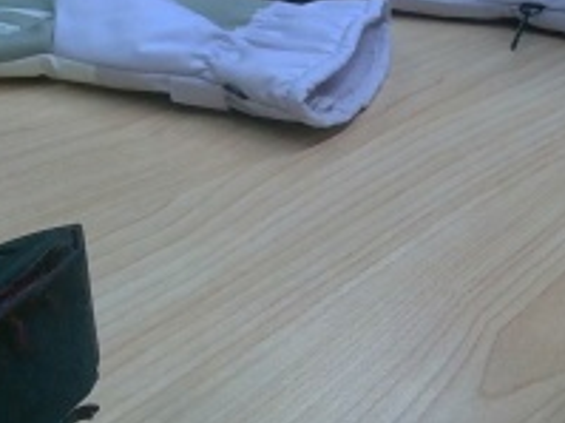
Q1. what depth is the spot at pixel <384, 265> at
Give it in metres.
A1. 0.195

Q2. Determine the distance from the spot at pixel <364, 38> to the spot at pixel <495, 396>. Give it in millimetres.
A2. 193

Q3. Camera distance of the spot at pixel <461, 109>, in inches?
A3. 11.1

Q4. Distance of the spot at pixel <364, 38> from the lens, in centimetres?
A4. 29.4

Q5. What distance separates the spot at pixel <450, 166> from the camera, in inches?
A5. 9.5

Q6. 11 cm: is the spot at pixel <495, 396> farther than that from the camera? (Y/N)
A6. Y.

